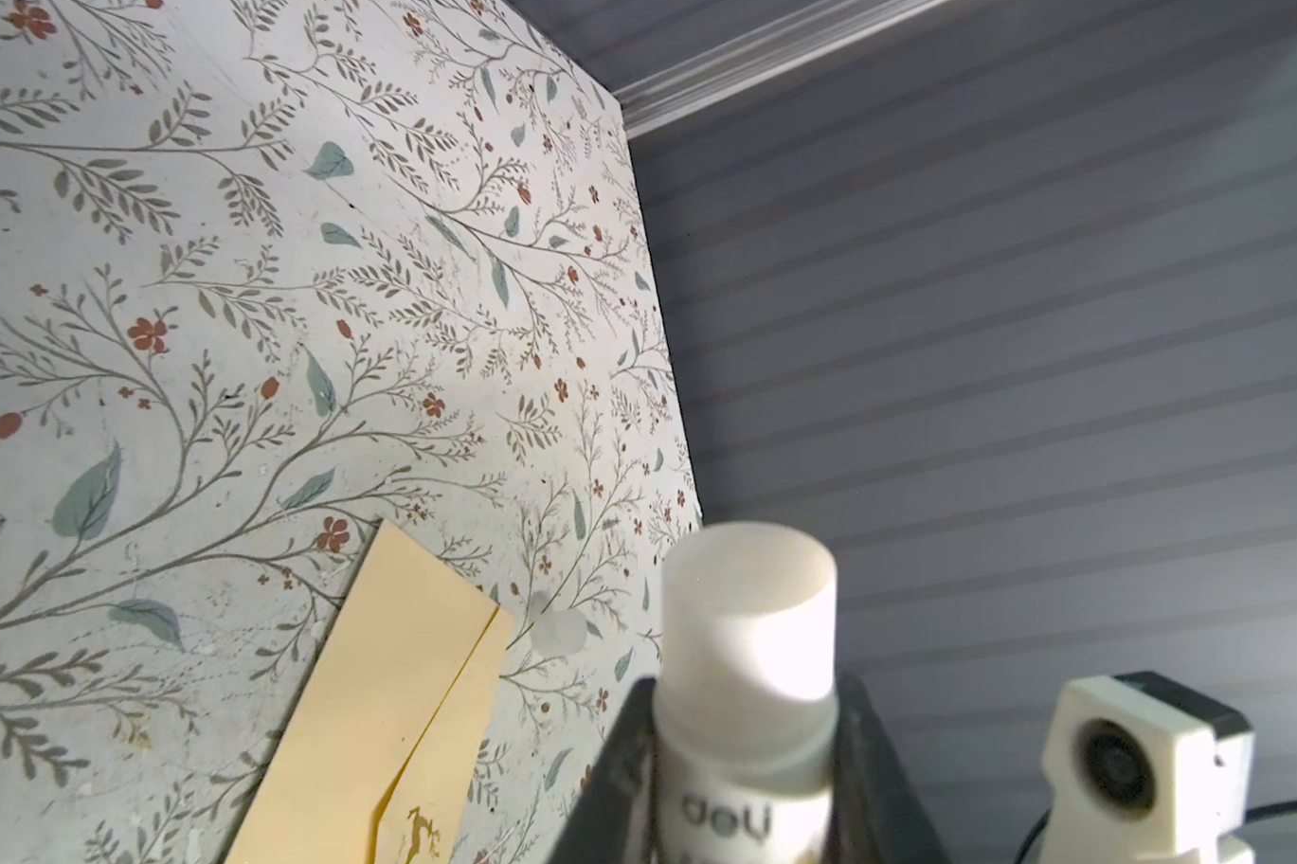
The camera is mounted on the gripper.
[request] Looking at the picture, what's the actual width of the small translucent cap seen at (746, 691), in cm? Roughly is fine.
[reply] Approx. 2 cm
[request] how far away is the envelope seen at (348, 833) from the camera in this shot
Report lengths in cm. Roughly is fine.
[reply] Approx. 27 cm
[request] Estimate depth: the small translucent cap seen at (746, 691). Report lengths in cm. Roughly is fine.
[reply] Approx. 7 cm
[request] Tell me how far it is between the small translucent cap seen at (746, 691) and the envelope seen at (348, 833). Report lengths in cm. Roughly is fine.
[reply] Approx. 30 cm
